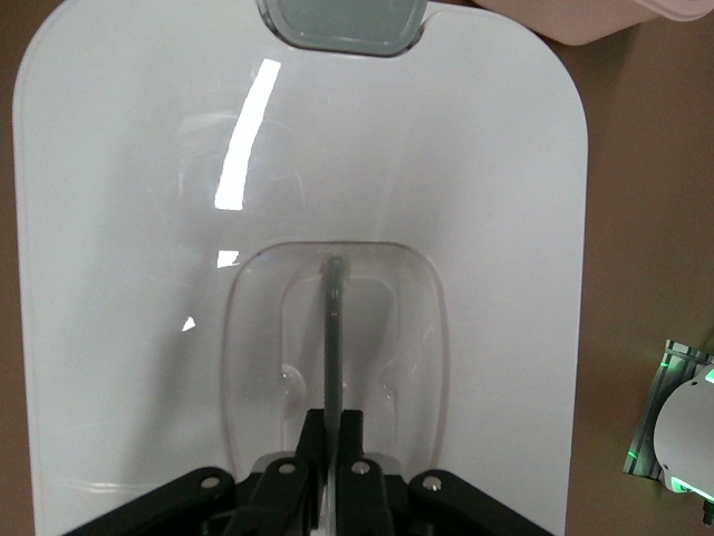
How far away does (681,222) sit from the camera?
56.3 cm

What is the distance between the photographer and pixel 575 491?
0.56 m

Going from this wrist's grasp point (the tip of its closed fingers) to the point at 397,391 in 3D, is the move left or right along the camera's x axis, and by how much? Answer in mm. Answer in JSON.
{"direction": "right", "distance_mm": 28}

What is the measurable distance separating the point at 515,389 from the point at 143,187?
7.52 inches

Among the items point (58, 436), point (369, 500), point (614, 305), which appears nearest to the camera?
point (369, 500)

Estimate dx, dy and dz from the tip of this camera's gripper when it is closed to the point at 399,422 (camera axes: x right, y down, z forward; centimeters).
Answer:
(2.9, 0.9, 4.1)

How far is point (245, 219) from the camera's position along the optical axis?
0.19m

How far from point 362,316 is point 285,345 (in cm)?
3.7

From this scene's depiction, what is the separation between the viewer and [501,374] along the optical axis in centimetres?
20.9

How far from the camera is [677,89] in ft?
1.74

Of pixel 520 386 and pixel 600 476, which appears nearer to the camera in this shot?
pixel 520 386

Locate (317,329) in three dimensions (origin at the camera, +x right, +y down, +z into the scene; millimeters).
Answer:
(-19, 25, 193)

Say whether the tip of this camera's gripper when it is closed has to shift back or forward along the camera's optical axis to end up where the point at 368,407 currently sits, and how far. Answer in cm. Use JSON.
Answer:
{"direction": "forward", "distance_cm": 3.7}

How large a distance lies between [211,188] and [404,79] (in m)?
0.10

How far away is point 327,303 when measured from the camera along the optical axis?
7.16 inches

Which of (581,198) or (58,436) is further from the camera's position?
(581,198)

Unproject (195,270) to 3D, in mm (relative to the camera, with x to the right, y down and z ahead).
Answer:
(-71, -1, 187)

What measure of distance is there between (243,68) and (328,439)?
0.15 metres

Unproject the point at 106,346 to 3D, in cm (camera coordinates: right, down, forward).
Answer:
(-10.4, 3.0, 17.5)

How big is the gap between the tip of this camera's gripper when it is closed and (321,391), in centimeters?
3.2

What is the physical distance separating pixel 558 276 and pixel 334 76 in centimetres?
13.7

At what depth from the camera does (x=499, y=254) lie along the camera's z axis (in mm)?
203

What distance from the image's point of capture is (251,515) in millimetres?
91

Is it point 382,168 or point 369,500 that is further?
point 382,168

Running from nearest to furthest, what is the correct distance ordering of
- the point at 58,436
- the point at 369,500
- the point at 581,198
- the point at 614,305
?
the point at 369,500 < the point at 58,436 < the point at 581,198 < the point at 614,305

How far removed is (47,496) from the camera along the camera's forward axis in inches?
6.49

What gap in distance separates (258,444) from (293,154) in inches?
5.11
